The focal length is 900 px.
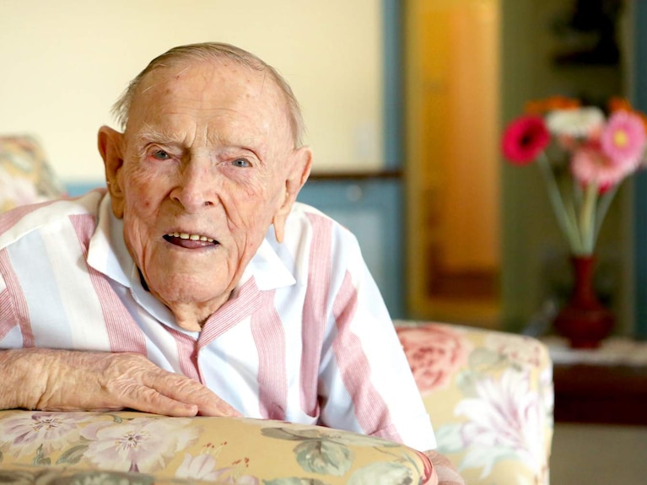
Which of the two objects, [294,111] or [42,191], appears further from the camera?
[42,191]

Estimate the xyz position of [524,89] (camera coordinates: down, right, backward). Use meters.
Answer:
(-0.86, 1.14, -5.10)

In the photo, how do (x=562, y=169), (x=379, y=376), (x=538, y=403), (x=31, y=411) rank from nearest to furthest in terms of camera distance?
(x=31, y=411) < (x=379, y=376) < (x=538, y=403) < (x=562, y=169)

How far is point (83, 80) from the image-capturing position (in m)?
3.73

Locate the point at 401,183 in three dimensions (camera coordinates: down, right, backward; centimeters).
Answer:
(-26, 34, -393)

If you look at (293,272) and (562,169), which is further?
(562,169)

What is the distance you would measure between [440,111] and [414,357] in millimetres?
6000

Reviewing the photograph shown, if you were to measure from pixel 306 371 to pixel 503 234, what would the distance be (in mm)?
4187

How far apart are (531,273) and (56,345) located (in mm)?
4365

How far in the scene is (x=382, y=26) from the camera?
394 centimetres

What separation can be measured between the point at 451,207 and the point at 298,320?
247 inches

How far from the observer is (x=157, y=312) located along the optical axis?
3.54ft

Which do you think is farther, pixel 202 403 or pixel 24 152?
pixel 24 152

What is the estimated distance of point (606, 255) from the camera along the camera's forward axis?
16.4 ft

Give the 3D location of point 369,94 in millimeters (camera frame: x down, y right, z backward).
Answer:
(-656, 205, -3974)

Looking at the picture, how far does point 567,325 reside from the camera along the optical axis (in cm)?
264

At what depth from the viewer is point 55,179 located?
175 centimetres

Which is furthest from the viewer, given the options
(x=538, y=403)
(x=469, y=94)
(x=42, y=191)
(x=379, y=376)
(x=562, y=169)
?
(x=469, y=94)

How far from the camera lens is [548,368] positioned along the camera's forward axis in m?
1.46

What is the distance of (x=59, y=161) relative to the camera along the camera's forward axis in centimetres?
379

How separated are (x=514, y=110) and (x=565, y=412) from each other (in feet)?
10.1

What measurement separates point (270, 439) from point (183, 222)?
0.96 feet

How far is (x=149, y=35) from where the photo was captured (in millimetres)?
3746
